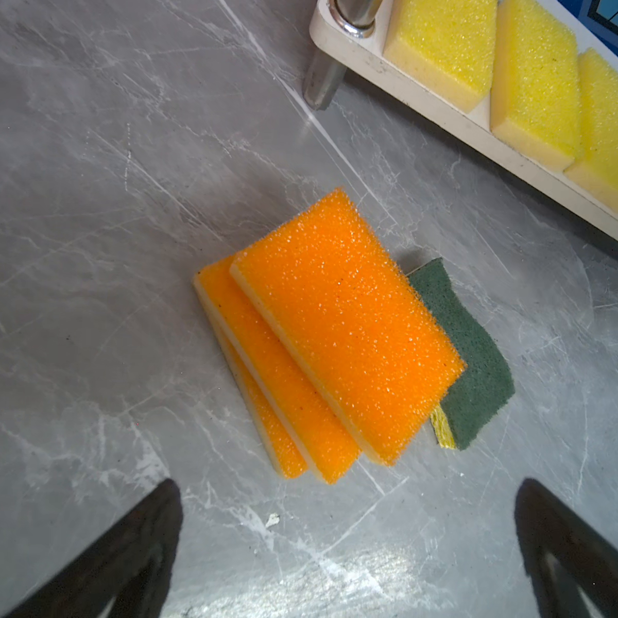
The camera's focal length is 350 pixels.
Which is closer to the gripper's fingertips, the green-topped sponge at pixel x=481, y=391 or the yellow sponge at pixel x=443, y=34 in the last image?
green-topped sponge
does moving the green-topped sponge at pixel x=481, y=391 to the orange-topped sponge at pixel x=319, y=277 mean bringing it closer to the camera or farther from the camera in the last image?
closer
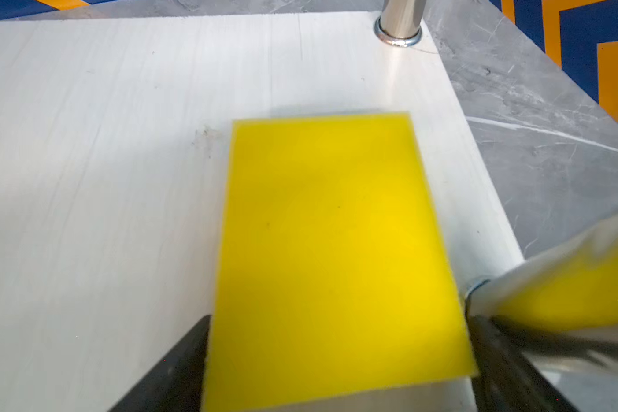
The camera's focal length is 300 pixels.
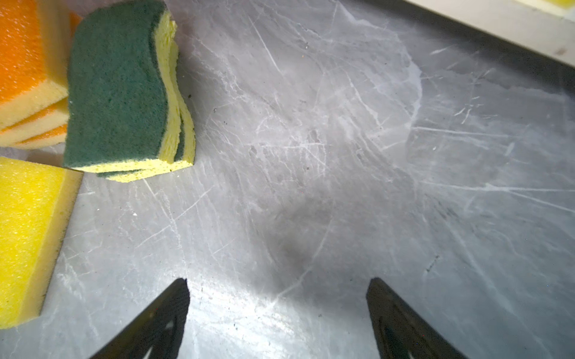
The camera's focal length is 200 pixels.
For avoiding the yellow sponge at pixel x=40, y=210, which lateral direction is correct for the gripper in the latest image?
right
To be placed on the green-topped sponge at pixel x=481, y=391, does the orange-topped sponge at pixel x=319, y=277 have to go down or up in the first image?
down
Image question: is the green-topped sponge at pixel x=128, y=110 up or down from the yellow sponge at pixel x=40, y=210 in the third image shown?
up
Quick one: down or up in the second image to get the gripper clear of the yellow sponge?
down
